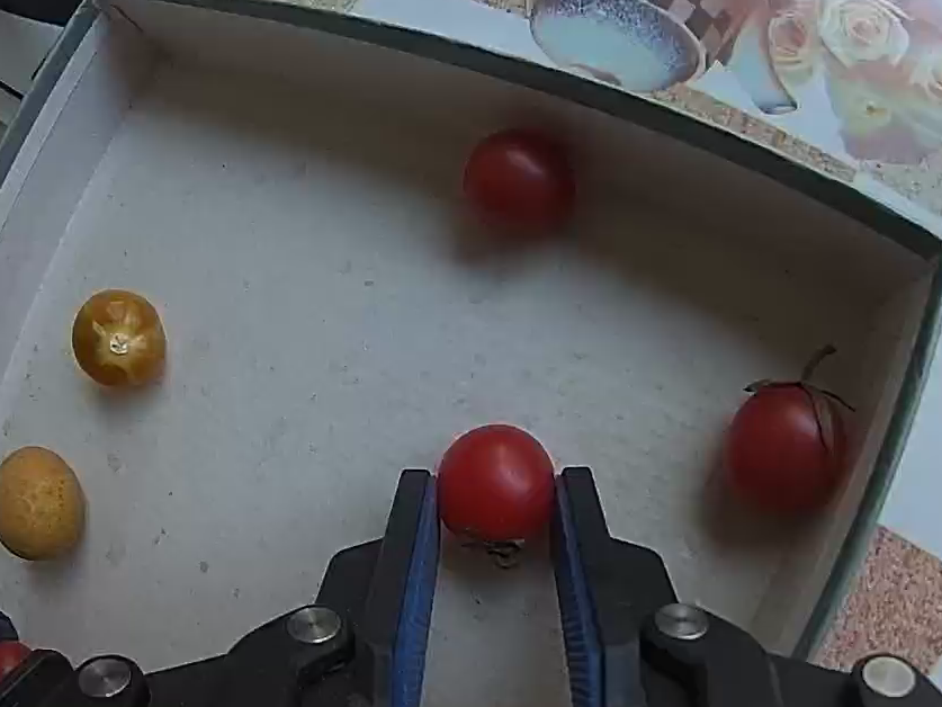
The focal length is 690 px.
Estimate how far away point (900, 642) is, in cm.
11.0
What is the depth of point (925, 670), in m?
0.107
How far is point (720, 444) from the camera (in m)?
0.125
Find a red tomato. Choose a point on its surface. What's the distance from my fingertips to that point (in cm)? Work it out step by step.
Where the fingertips would meet: at (494, 509), depth ≈ 12.9 cm
Red tomato: at (496, 482), depth ≈ 11.2 cm
Ahead = object depth − fingertip depth = 11.2 − 12.9 = -1.7 cm
Right of the fingertips ≈ 0.0 cm
Down from the fingertips ≈ -1.0 cm
Straight-line distance = √(ahead² + right² + down²) = √((-1.7)² + 0.0² + (-1.0)²) = 2.0 cm
